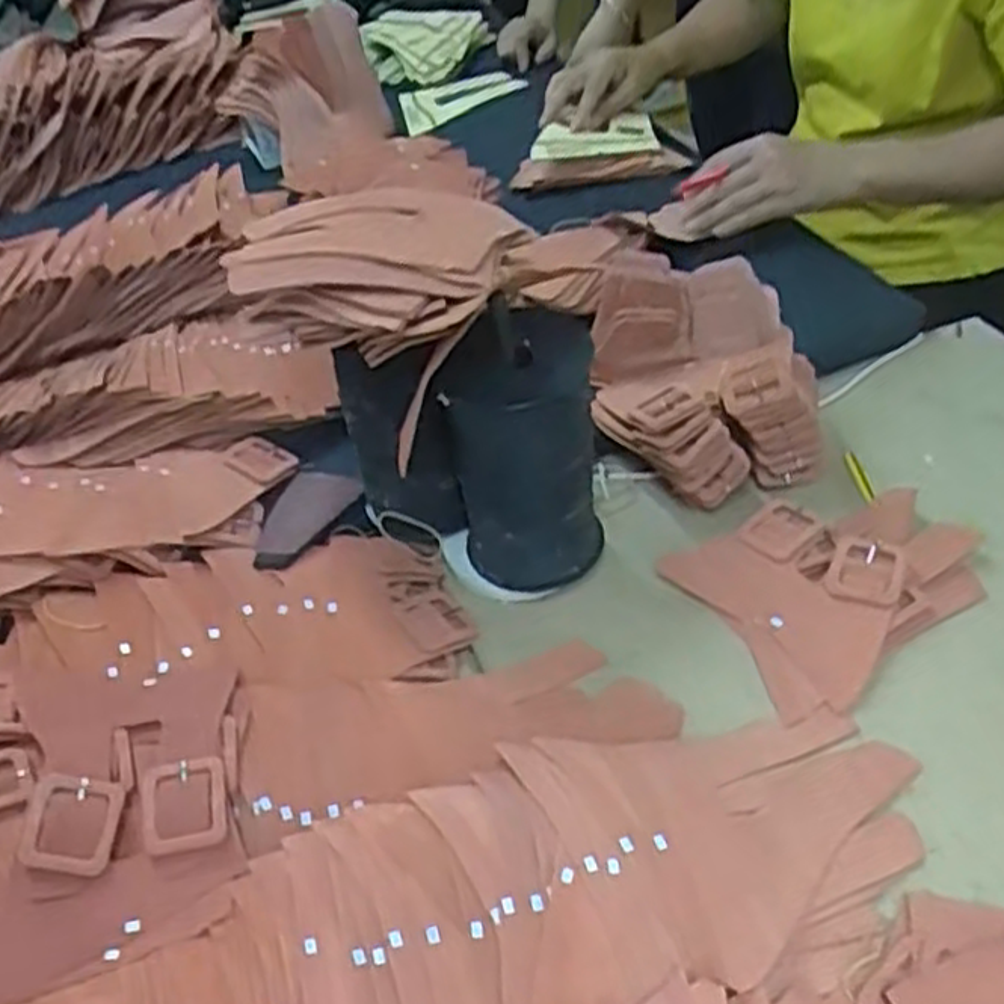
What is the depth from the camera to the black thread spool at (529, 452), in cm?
67.0
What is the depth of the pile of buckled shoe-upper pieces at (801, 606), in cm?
67.6
